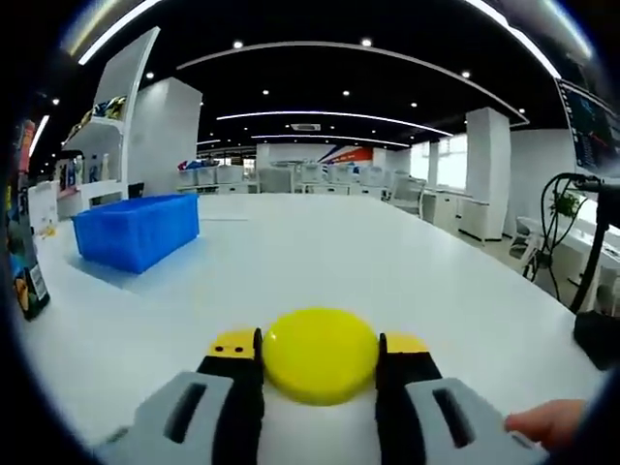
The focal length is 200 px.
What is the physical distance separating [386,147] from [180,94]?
557.5cm

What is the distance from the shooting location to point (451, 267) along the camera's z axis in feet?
0.72

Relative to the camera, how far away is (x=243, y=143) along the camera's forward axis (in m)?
5.33

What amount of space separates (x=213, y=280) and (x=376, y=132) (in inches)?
245.93

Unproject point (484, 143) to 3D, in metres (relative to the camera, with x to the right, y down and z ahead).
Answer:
(3.089, -1.680, 2.612)

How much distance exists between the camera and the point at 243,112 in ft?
14.89

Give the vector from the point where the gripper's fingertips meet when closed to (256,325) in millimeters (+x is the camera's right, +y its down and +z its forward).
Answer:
(-56, 10, 1)

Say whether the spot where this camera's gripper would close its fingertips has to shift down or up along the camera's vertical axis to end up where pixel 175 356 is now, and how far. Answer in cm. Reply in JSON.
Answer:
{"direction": "down", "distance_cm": 2.1}

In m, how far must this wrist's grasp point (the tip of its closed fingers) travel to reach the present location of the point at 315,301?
0.04

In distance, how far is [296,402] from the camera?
71mm

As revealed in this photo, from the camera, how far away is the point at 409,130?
197.51 inches

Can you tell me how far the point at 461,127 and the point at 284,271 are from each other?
5.90 m

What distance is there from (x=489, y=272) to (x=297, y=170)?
7.553ft

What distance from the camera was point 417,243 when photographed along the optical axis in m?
0.32

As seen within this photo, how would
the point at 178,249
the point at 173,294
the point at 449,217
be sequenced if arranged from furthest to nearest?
the point at 449,217 → the point at 178,249 → the point at 173,294

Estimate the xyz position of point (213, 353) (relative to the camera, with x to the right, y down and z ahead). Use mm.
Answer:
(-47, 53, 70)

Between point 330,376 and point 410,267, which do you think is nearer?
point 330,376

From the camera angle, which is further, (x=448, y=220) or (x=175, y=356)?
(x=448, y=220)

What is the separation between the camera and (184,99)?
7.466 ft

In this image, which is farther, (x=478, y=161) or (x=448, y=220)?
(x=478, y=161)

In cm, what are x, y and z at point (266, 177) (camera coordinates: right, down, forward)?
(-62.6, -65.5, 228.7)

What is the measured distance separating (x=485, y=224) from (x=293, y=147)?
5198 millimetres

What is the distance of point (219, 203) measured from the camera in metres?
0.67

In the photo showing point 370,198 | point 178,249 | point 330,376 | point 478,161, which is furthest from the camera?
point 478,161

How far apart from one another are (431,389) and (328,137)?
6019 mm

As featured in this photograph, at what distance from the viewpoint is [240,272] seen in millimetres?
203

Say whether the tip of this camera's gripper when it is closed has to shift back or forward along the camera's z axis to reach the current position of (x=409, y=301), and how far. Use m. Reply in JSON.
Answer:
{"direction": "forward", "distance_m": 0.032}
